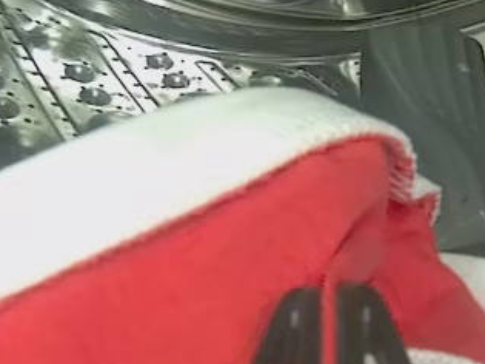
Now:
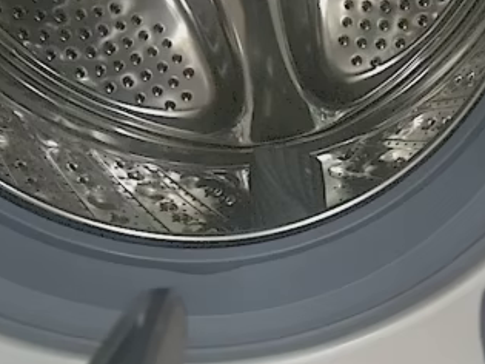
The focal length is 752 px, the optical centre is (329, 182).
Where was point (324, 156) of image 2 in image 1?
out of view
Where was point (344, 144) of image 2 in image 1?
out of view
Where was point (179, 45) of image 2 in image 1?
out of view
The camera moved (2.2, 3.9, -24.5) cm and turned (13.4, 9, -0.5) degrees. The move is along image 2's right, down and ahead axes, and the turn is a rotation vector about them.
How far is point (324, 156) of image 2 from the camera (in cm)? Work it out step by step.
Match in image 1: out of view, so can't triangulate
Estimated depth ≈ 63.3 cm
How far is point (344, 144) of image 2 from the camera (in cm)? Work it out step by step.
Match in image 1: out of view, so can't triangulate
Estimated depth ≈ 64.4 cm
